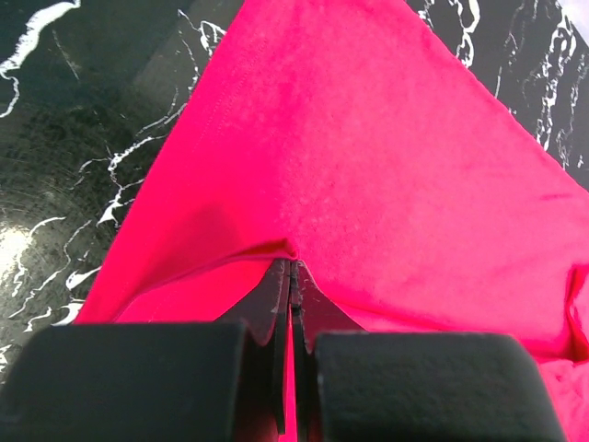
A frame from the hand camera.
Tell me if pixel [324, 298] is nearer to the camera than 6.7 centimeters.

no

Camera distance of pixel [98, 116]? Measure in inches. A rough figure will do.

Maybe 7 inches.

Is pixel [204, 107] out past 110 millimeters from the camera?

yes

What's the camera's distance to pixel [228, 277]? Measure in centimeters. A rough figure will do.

It's about 20 centimeters away.

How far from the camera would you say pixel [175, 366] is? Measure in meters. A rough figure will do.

0.03 meters.

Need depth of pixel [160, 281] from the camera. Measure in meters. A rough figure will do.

0.18 meters from the camera.

